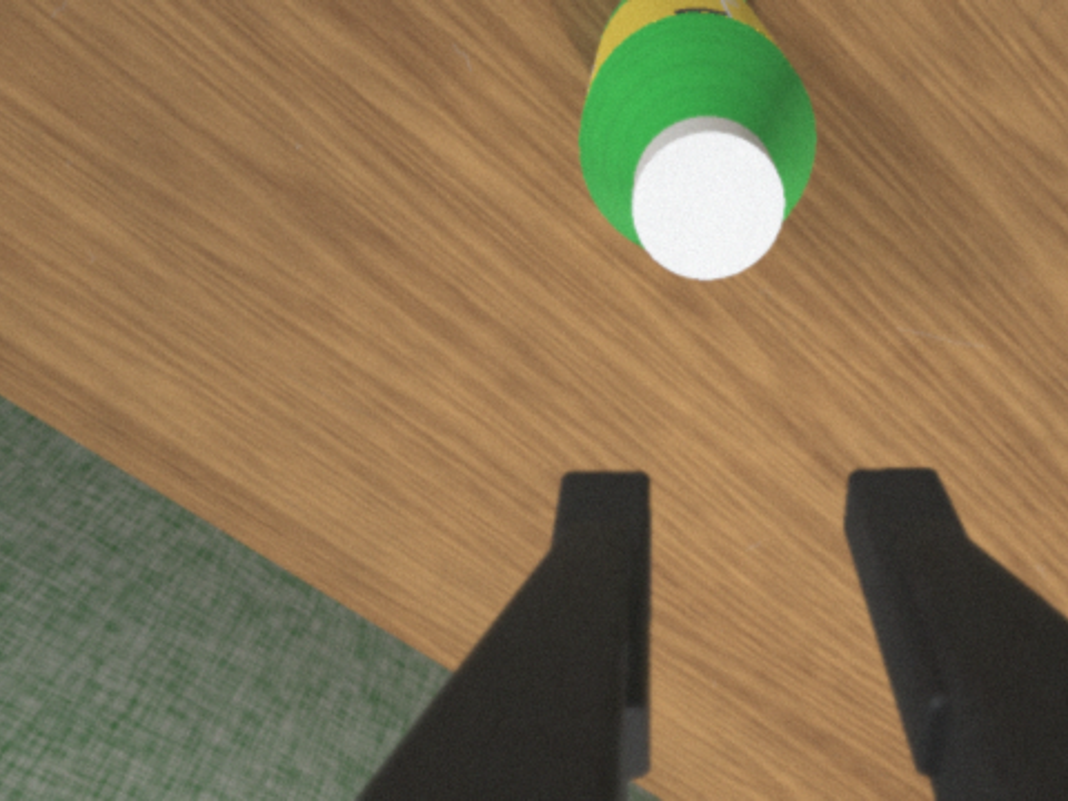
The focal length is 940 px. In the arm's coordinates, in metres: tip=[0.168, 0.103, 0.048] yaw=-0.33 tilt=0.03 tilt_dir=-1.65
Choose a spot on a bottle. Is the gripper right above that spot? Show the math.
Bottle: pixel (697, 154)
Where the gripper would land: (703, 226)
Error right in the image ≈ -0.001 m
Error up in the image ≈ 0.015 m
Image right, in the arm's axes = (cos(yaw), sin(yaw)) = (cos(-0.33), sin(-0.33)) = (0.946, -0.324)
Image up, in the arm's axes = (-sin(yaw), cos(yaw)) = (0.324, 0.946)
Move = error right * image right + error up * image up = -0.001 * (0.946, -0.324) + 0.015 * (0.324, 0.946) = (0.004, 0.015) m
Target = tip + move = (0.168, 0.103) + (0.004, 0.015) = (0.172, 0.118) m
Length of the move = sqrt(0.004^2 + 0.015^2) = 0.016 m
Lined up (within 0.02 m)? 0.016 < 0.02, so yes
